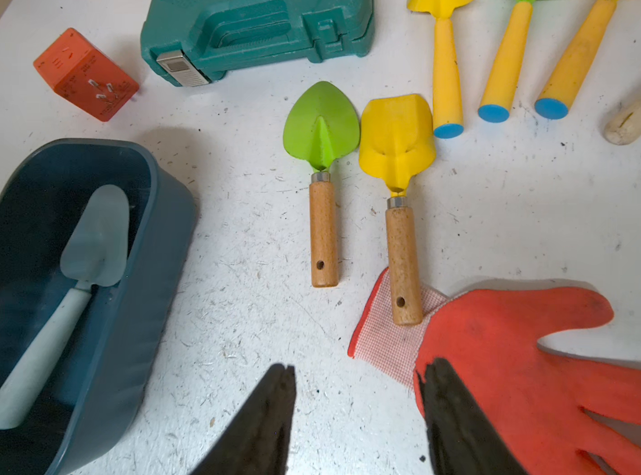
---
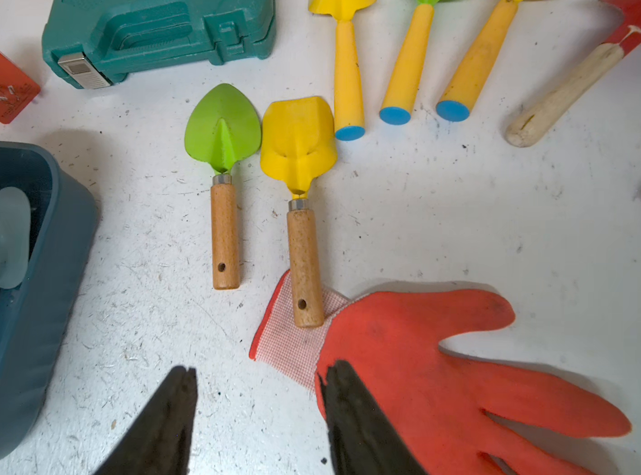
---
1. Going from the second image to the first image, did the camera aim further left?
Yes
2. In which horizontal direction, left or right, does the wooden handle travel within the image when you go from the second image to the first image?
Right
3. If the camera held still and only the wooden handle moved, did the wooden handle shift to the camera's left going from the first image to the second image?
Yes
